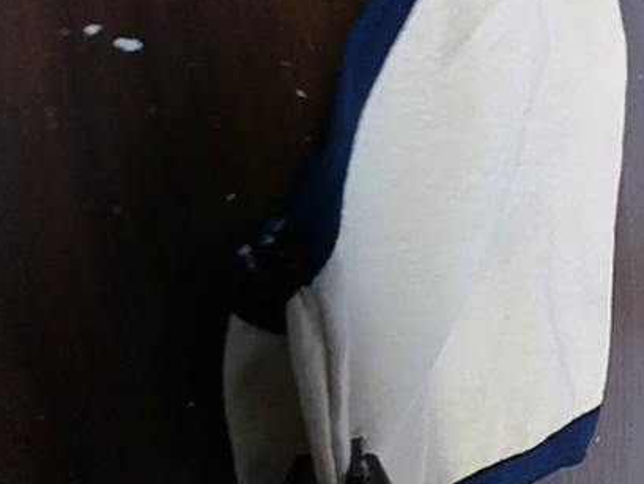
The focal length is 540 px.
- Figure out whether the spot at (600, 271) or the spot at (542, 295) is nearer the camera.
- The spot at (542, 295)
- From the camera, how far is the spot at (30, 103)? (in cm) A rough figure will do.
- 8 centimeters
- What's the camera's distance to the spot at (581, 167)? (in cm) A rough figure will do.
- 18 centimeters
